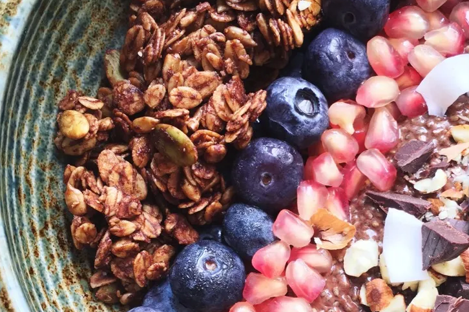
[INFO] the blueberry seen at (356, 1) observed depth: 200 mm
[INFO] the chocolate shard seen at (400, 202) distance from lens: 198 mm
[INFO] depth of pixel (167, 299): 203 mm
[INFO] the chocolate shard seen at (400, 202) to the blueberry seen at (356, 1) dist: 43 mm
[INFO] sensor-to-pixel (123, 56) distance: 202 mm
[INFO] sensor-to-pixel (159, 51) distance: 198 mm
